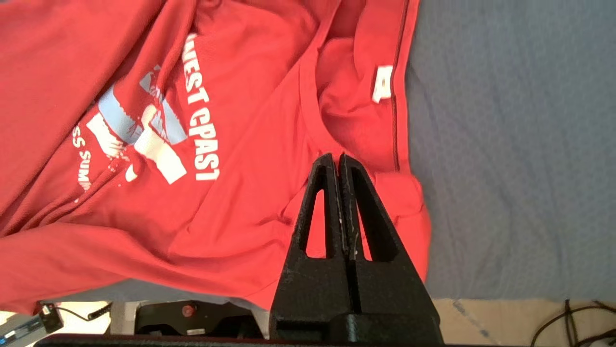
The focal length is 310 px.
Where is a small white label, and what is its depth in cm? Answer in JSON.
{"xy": [381, 93], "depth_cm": 26.4}
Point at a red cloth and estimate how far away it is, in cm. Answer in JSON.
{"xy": [227, 83], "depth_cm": 27.6}
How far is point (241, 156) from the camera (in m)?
0.275
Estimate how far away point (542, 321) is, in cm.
70.2
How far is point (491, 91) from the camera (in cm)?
25.3
